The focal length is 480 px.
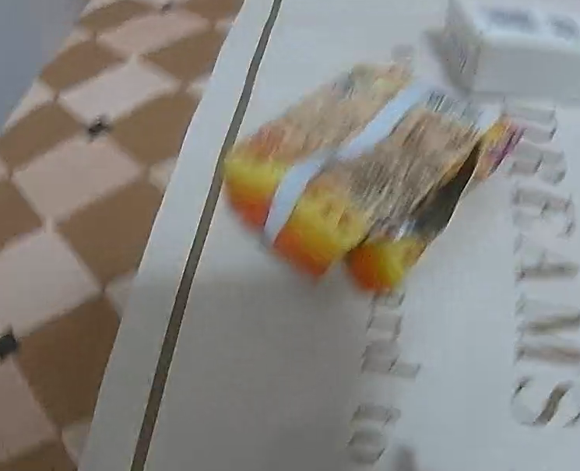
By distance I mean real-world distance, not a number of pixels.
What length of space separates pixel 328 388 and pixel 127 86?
183 mm

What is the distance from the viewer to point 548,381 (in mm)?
135

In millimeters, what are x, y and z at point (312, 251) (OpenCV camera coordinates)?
(7, 5, 146)

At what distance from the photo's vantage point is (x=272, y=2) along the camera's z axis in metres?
0.26

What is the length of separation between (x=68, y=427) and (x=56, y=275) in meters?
0.06

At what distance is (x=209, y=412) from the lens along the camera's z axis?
0.462 feet

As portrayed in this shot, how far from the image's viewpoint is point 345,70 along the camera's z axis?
8.62 inches

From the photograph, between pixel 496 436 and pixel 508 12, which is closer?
pixel 496 436

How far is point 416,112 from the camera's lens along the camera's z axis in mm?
176

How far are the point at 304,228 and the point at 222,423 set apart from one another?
0.07 meters

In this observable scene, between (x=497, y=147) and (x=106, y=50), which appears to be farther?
(x=106, y=50)

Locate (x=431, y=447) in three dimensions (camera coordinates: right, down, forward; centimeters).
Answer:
(4.4, 6.1, 12.8)

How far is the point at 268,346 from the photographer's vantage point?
0.15m

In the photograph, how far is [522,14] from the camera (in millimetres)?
185

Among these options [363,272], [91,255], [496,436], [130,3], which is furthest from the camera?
[130,3]

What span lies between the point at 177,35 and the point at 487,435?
0.812 feet

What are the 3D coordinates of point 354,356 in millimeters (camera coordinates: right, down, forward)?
(21, 38, 146)

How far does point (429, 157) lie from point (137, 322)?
0.12m

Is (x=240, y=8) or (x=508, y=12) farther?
(x=240, y=8)

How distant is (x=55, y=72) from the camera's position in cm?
25.6

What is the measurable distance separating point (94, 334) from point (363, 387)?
0.315 feet

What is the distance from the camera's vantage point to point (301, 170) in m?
0.16

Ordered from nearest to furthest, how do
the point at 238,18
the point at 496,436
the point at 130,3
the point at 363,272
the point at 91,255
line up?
the point at 496,436 < the point at 363,272 < the point at 91,255 < the point at 238,18 < the point at 130,3
